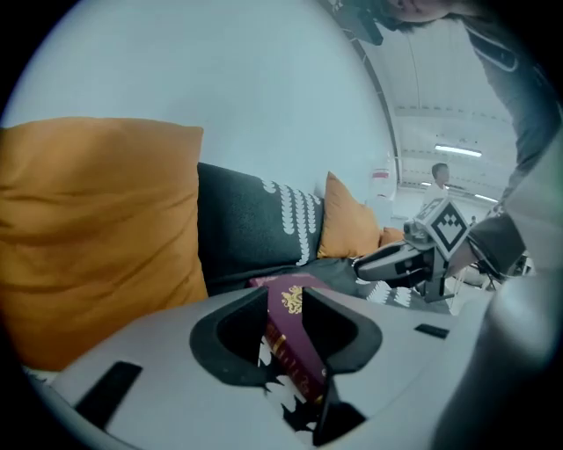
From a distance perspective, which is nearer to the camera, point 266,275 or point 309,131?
point 266,275

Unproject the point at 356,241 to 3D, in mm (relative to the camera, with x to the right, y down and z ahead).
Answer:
(352, 83, 586)

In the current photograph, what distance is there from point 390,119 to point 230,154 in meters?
3.390

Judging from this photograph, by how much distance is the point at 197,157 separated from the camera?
208 millimetres

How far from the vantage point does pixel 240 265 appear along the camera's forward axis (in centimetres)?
31.5

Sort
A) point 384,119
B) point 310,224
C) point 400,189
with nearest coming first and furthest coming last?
point 310,224, point 384,119, point 400,189

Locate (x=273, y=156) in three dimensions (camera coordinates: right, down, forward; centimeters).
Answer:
(-3.8, -25.6, 47.3)

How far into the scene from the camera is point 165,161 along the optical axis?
0.483ft

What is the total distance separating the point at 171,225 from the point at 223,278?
185mm

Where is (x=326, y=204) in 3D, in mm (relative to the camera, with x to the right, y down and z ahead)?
(194, -88, 573)

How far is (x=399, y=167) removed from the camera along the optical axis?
11.463 feet

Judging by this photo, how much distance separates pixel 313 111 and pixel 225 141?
54.3cm

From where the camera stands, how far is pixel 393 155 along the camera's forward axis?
281.1 centimetres

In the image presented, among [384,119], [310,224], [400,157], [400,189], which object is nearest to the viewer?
[310,224]

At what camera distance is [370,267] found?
188mm

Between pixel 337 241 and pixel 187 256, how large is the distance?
1.719 feet

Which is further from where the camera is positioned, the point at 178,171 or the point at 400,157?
the point at 400,157

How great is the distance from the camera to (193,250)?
7.28 inches

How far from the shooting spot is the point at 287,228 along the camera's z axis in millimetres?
423

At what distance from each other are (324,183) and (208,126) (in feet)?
2.014

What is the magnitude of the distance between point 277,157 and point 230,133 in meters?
0.199

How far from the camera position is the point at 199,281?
0.182m

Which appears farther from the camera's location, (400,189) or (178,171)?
(400,189)
